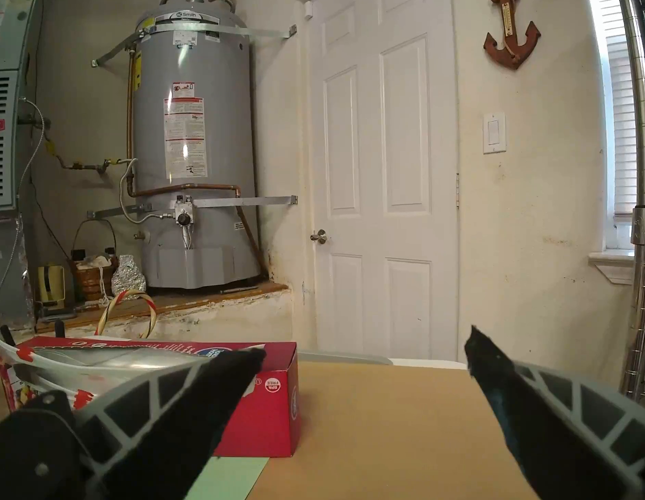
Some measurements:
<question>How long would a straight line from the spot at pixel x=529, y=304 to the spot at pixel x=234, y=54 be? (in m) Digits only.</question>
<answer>1.81</answer>
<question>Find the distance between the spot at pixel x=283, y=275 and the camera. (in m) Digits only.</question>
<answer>1.89</answer>
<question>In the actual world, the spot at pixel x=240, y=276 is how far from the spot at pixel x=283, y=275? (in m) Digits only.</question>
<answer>0.24</answer>
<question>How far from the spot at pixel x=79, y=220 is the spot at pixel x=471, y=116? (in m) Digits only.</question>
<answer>1.99</answer>
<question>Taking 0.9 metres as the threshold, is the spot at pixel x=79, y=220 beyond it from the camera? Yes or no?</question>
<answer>yes</answer>
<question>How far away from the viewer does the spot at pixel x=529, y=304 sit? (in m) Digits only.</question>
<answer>0.85</answer>
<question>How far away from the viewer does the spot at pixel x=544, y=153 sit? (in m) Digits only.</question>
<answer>0.79</answer>
